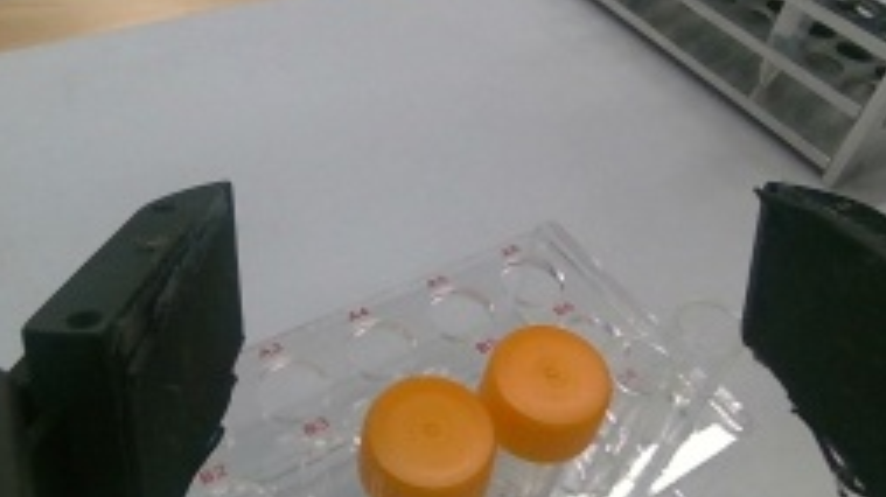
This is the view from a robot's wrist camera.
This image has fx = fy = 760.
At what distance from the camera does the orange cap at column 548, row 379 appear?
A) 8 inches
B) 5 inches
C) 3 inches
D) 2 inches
B
